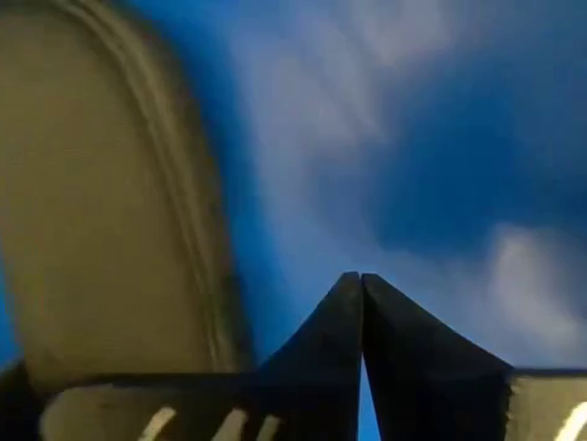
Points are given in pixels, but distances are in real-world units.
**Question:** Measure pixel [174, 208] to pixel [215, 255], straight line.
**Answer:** 22 mm

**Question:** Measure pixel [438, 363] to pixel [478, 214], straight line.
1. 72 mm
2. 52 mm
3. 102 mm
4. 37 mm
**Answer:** 1

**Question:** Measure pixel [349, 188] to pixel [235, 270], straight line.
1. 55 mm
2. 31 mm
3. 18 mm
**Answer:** 1

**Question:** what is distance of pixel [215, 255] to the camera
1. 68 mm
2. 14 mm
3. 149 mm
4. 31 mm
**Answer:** 3

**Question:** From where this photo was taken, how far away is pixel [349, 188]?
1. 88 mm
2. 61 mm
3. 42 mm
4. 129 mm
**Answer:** 4

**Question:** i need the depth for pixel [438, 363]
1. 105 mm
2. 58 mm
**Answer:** 2

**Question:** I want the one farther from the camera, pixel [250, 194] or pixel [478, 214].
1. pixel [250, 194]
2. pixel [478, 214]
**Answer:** 1

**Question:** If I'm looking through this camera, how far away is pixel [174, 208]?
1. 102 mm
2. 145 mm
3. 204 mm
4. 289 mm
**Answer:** 2

